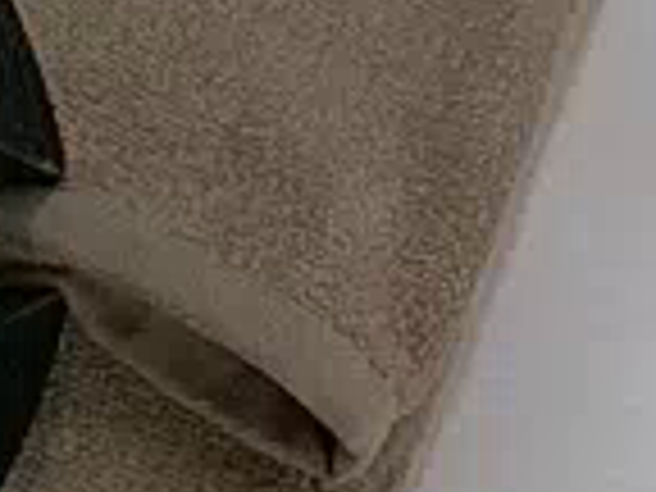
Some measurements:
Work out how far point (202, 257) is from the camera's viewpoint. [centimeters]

20.7 cm

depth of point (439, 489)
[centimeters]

22.8 cm

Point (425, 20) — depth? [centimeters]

24.8 cm

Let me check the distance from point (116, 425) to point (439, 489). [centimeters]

7.4 cm

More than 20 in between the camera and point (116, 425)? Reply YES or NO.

NO

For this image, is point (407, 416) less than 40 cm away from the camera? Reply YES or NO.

YES

